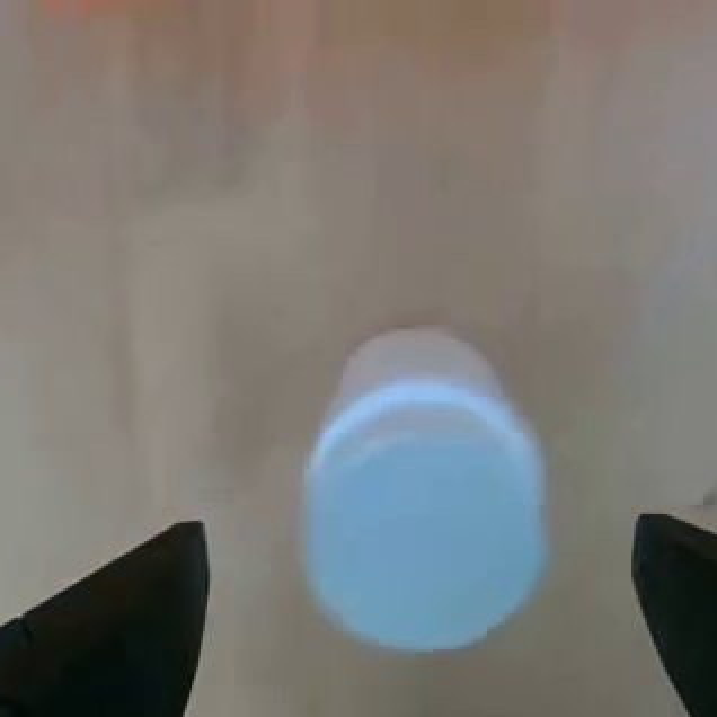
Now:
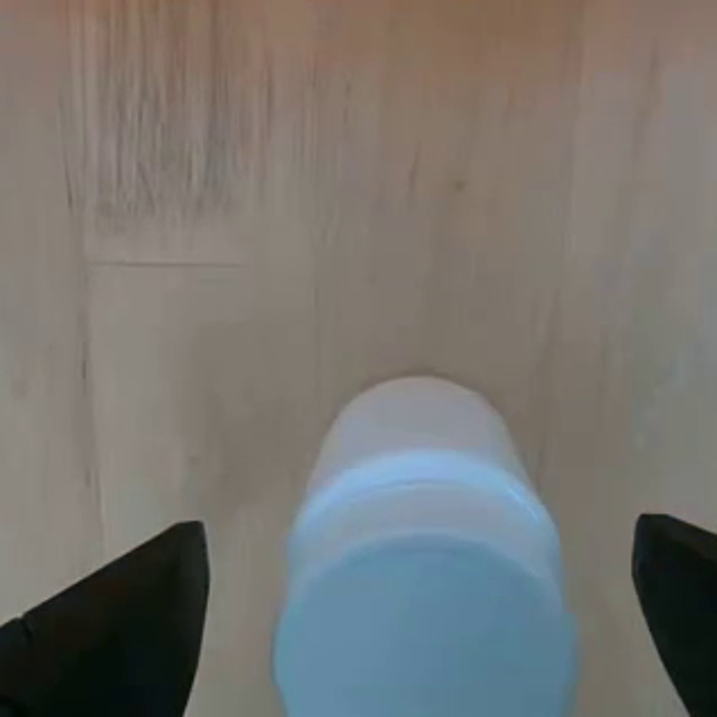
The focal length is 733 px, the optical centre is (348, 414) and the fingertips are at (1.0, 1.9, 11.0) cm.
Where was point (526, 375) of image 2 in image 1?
[511, 332]
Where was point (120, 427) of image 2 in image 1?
[155, 394]
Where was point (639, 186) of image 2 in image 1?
[600, 163]
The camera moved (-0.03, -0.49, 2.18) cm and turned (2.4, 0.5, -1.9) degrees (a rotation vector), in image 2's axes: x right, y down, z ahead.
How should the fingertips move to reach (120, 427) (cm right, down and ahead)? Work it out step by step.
Same point in image 1: (155, 394)
Lens distortion: small
With the camera's turn undone = (155, 394) rotated by (-2.4, -0.5, 1.9) degrees = (148, 418)
Shift in x = 148 - 120 = 28 px
Pixels from centre = 148 - 348 = -200 px
Depth = (focal length * move right - pixels from centre * move ahead) / shift = (733 * (-0.03) - (-200) * 2.18) / 28 = (-21.99 - (-436)) / 28 = 414.01 / 28 = 14.8 cm
Right of the camera = (x - centre x) * depth / focal length = (120 - 348) * 14.8 / 733 = -4.6 cm
Down from the camera = (y - centre y) * depth / focal length = (427 - 414) * 14.8 / 733 = 0.3 cm
Offset = (right, down, depth) - fingertips = (-4.6, 0.3, 14.8) - (1.0, 1.9, 11.0) = (-5.6, -1.6, 3.8) cm
Between the fingers? no
